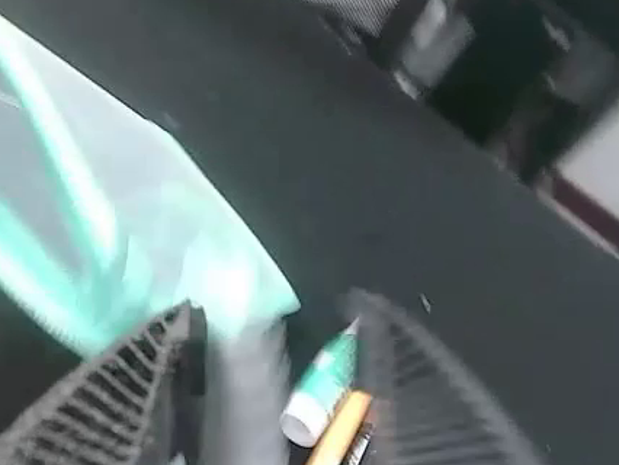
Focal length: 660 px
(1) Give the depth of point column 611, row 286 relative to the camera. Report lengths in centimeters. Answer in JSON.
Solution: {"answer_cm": 44.3}
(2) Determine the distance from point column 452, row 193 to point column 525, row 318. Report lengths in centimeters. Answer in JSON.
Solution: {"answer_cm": 9.2}
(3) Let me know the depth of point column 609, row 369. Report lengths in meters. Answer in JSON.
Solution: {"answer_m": 0.400}
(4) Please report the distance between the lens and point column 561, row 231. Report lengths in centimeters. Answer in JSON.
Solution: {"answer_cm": 45.7}
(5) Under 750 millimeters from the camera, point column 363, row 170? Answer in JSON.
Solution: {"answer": true}
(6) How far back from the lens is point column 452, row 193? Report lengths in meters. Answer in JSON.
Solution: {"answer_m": 0.438}
